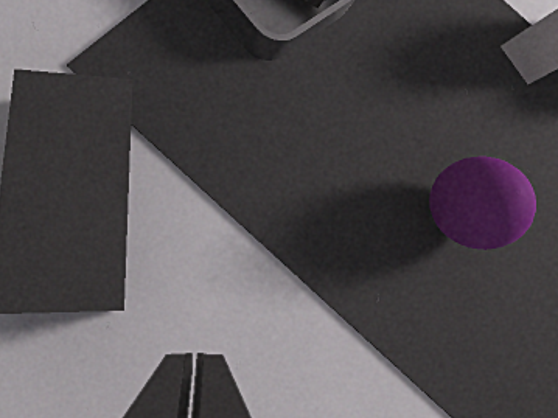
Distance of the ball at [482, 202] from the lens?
0.274m, roughly.
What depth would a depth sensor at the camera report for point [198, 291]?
It's 0.259m away.
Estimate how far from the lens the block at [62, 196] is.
Its depth is about 0.208m.
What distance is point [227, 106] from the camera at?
0.285m.
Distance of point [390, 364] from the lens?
Maybe 0.291m.
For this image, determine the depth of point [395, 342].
Depth: 0.293m.
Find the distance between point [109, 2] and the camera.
Maybe 0.273m.
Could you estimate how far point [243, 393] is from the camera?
It's about 0.257m away.
